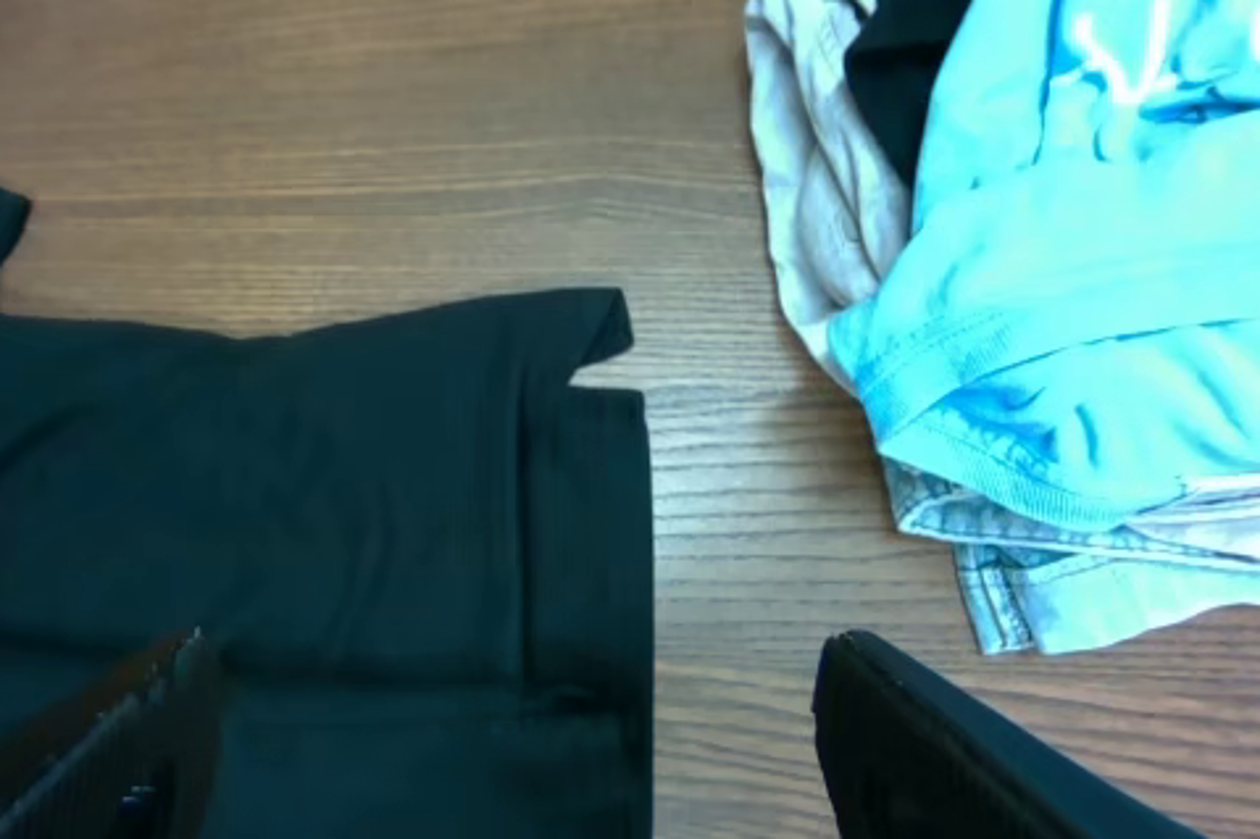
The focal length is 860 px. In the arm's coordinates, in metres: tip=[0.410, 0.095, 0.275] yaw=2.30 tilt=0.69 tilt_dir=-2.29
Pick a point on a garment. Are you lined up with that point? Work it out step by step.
Garment: at (1087, 364)
Where the gripper would land if lowered straight down: (585, 606)
Offset right in the picture ≈ 0.148 m
Offset up in the picture ≈ 0.071 m
Picture right, in the arm's axes = (cos(yaw), sin(yaw)) = (cos(2.30), sin(2.30)) = (-0.666, 0.746)
Picture up, in the arm's axes = (-sin(yaw), cos(yaw)) = (-0.746, -0.666)
Move = offset right × picture right + offset up × picture up = 0.148 × (-0.666, 0.746) + 0.071 × (-0.746, -0.666) = (-0.152, 0.063) m
Goal = tip + move = (0.410, 0.095) + (-0.152, 0.063) = (0.258, 0.158) m
Distance to move = √((-0.152)² + 0.063²) = 0.165 m
Lined up (within 0.02 m)? 0.165 ≥ 0.02, so no
